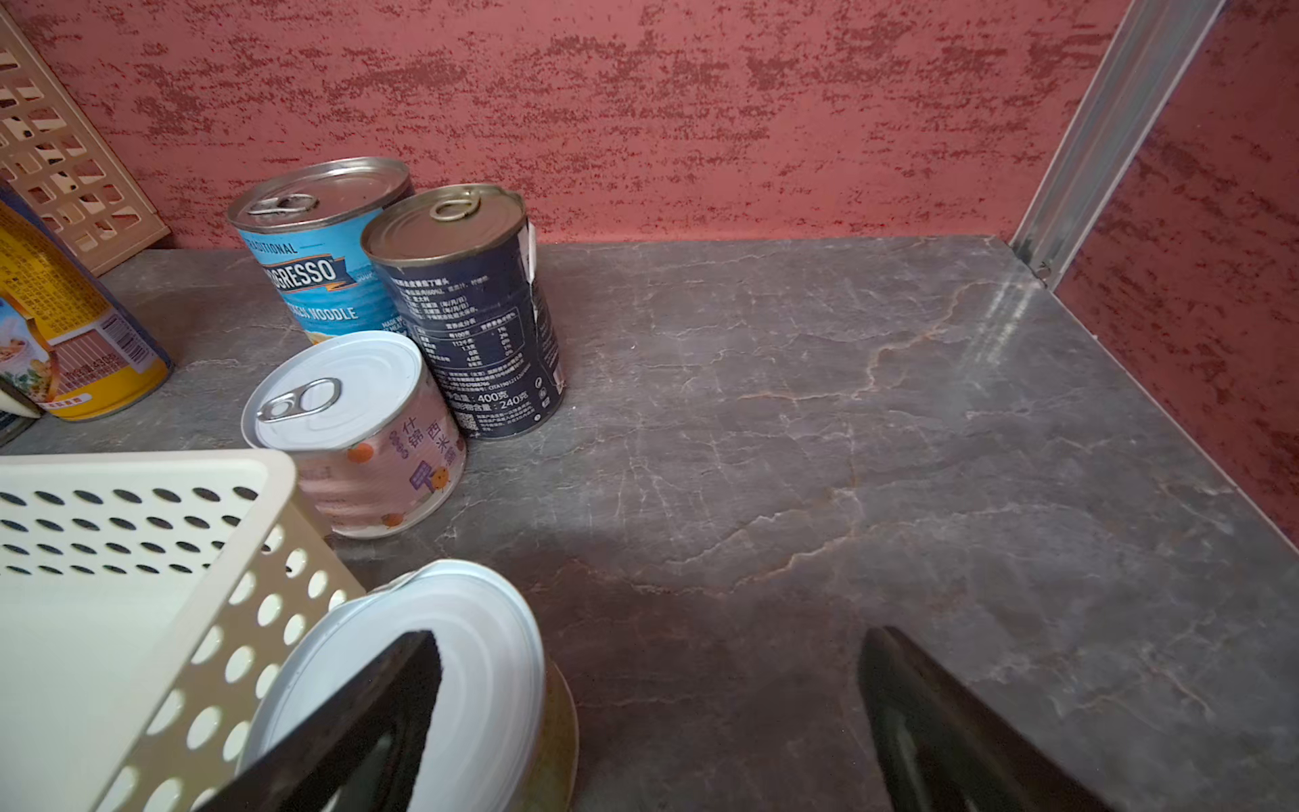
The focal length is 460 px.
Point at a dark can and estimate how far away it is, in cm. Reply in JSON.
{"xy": [448, 246], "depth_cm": 19.5}
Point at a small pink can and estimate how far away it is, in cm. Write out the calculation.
Pixel: (349, 407)
Endpoints: (294, 357), (440, 503)
Size in pixels = √((440 − 294)² + (503 − 357)²) = 206 px
Actual size ≈ 9.7 cm
Distance = focal length × actual size / size in pixels = 460 × 9.7 / 206 = 21.7 cm
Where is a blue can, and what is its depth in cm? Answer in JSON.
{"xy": [300, 218], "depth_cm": 21.8}
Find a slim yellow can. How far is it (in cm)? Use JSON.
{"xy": [101, 376], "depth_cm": 29.0}
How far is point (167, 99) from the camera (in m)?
0.404
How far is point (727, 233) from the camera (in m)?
0.438
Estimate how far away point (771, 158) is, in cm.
39.1
